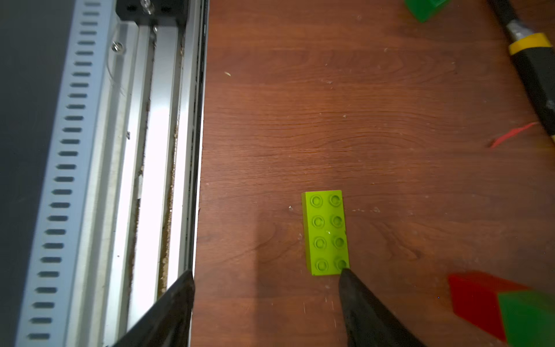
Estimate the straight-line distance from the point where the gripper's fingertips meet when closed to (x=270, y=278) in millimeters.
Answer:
85

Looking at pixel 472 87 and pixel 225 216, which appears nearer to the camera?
pixel 225 216

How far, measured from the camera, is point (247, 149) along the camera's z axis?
0.611ft

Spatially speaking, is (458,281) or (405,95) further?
(405,95)

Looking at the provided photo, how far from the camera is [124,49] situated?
19.2 centimetres

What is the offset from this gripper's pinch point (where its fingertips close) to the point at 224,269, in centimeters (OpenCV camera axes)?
(-3.9, 3.1, 7.6)

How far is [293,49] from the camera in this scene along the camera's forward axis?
201 mm

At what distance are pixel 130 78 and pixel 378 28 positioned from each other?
0.257 metres

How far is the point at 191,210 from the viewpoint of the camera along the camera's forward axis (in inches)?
7.05

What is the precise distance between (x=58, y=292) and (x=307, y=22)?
326 millimetres

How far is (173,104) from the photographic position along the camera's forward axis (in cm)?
19.0

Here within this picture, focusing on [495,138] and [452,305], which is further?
[495,138]

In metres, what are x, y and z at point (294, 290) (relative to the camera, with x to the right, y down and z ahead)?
(0.023, 0.099, 0.170)

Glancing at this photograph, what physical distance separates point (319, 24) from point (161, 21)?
0.531 feet

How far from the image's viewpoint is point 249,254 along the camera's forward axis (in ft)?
0.569

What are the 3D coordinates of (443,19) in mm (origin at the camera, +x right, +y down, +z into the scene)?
(189, -151, 208)

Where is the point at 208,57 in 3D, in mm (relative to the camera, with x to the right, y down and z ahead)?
(-61, -106, 197)

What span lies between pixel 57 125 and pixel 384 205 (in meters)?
0.312

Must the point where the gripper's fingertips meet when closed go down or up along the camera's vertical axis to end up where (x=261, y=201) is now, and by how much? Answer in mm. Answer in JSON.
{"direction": "up", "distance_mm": 23}

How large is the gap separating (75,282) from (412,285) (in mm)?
290

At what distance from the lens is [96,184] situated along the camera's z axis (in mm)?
174

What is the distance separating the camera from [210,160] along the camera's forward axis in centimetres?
18.4

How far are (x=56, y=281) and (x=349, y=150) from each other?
0.276 metres

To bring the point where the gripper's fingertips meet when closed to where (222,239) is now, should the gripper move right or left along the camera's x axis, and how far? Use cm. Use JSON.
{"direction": "left", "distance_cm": 4.2}

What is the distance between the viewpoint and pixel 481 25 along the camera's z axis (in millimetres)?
208
